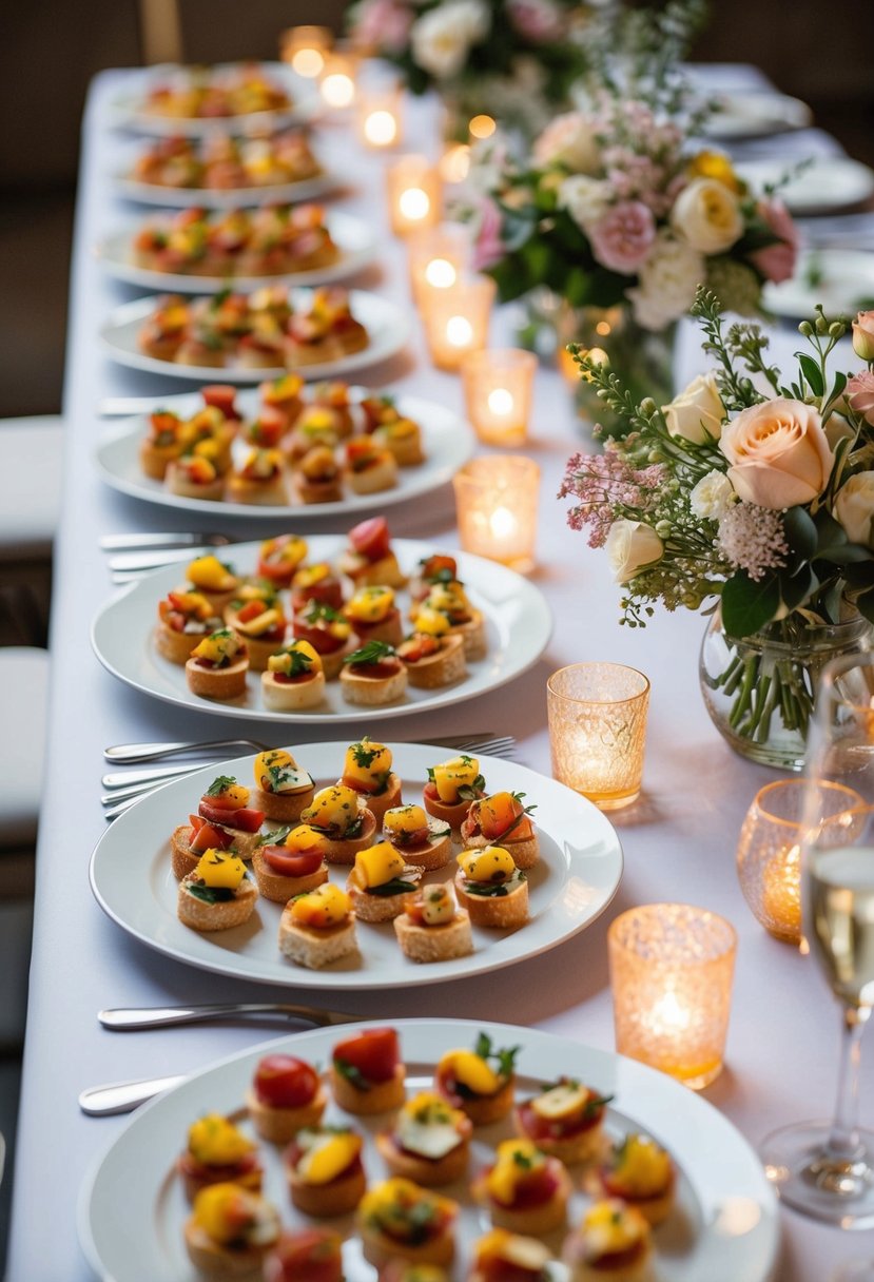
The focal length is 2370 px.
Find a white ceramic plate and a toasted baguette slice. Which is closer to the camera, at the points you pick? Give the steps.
White ceramic plate: at (382, 959), depth ≈ 119.2 cm
Toasted baguette slice: at (529, 1215), depth ≈ 100.3 cm
Depths: 100.3 < 119.2
Closer: toasted baguette slice
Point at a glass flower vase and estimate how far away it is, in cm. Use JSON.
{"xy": [772, 682], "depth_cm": 132.1}
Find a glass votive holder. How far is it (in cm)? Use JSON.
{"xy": [673, 989], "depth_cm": 109.5}
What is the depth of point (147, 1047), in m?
1.159
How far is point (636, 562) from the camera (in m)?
1.266
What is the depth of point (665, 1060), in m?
1.116
